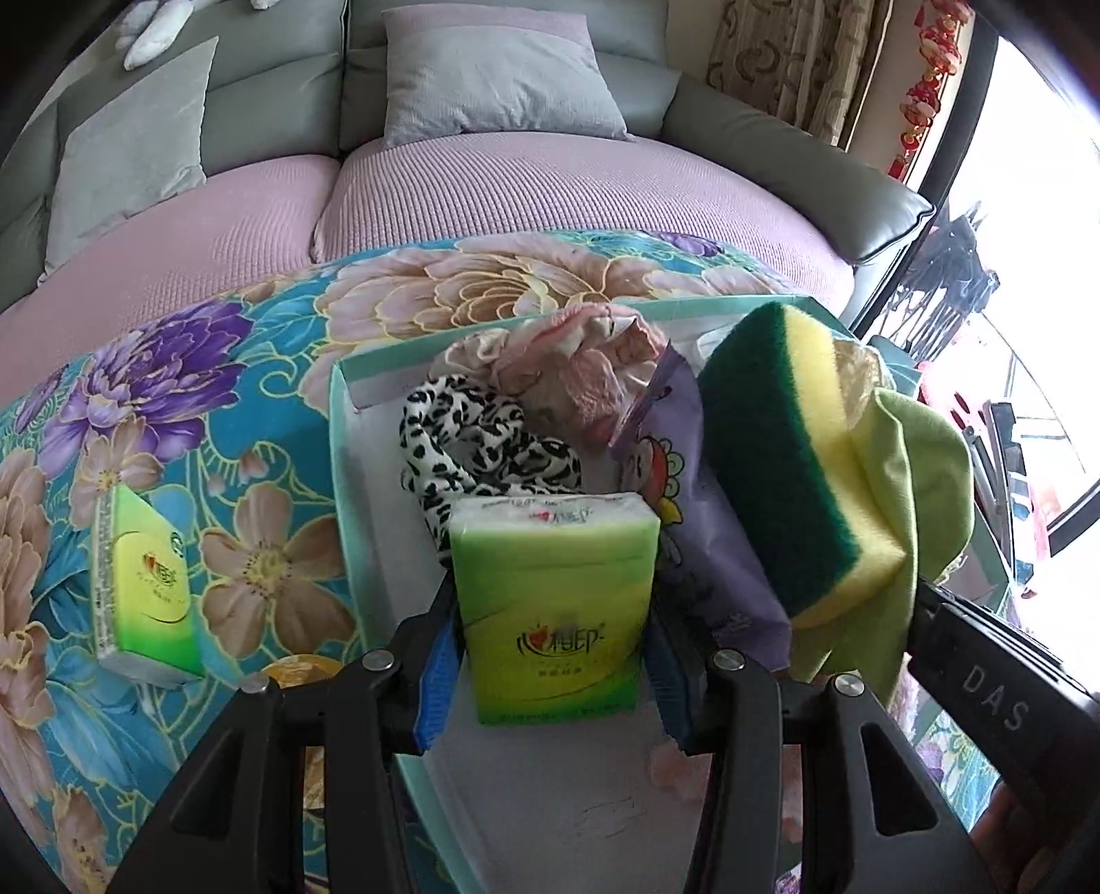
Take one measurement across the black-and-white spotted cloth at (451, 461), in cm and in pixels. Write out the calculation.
True size ~ 4.7 cm
Edge pixels: (402, 486), (524, 425)
Size in the image = sqrt((524 - 402)**2 + (486 - 425)**2) = 136 px
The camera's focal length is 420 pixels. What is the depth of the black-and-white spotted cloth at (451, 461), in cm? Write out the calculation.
Distance = focal length * true size / size in the image = 420 * 4.7 / 136 = 14.5 cm
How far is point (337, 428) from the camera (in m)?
0.140
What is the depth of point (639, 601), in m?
0.096
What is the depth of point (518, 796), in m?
0.104
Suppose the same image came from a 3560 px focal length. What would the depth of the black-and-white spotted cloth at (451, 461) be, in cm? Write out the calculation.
Distance = focal length * true size / size in the image = 3560 * 4.7 / 136 = 123.0 cm
